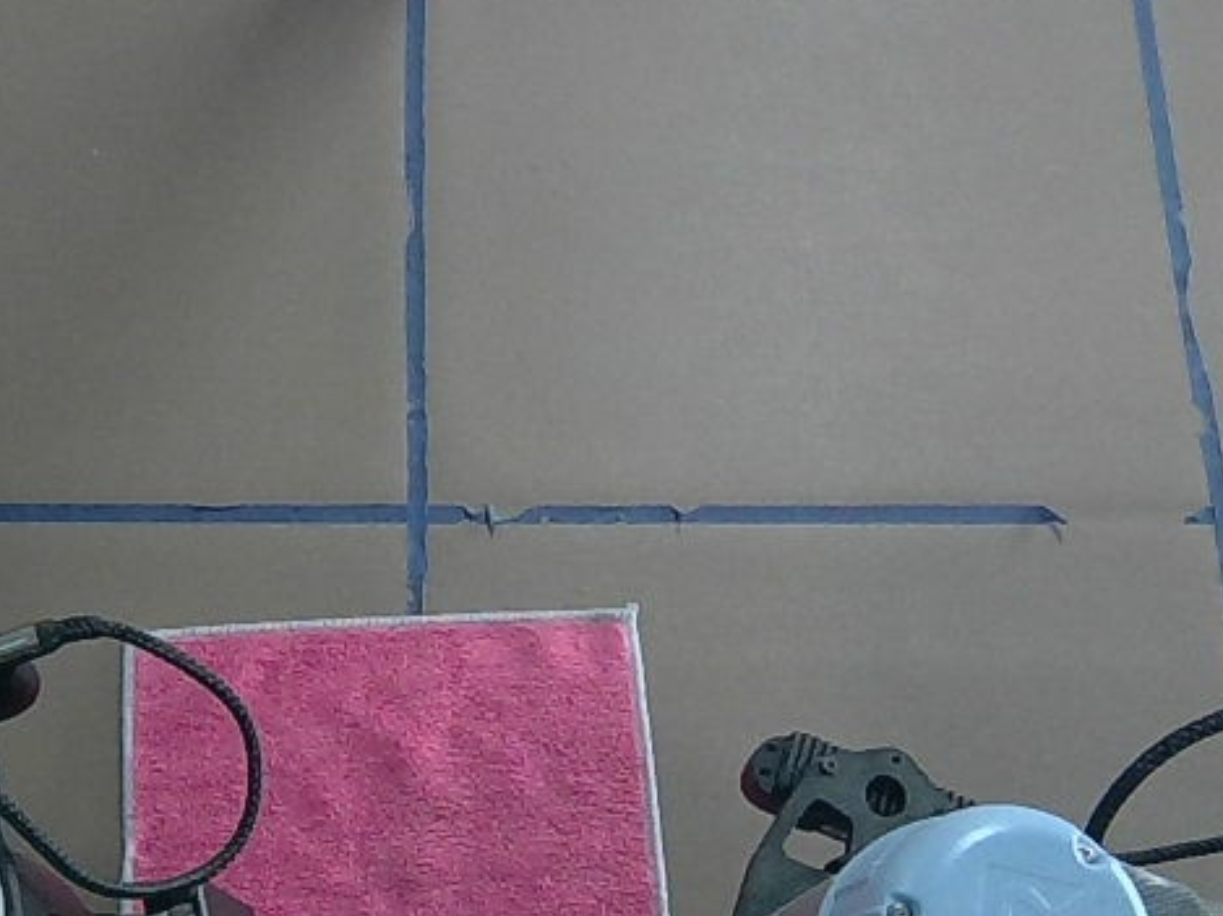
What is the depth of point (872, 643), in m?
0.877
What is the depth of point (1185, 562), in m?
0.892
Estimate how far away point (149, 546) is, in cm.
89.4
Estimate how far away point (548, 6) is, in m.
1.014
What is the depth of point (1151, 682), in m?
0.868
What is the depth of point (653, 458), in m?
0.907
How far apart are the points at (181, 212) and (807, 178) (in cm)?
33.3
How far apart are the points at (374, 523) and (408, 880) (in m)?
0.183
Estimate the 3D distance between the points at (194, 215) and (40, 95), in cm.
11.3
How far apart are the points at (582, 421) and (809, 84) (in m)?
0.243
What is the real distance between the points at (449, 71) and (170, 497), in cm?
29.3
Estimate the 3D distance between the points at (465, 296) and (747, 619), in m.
0.227
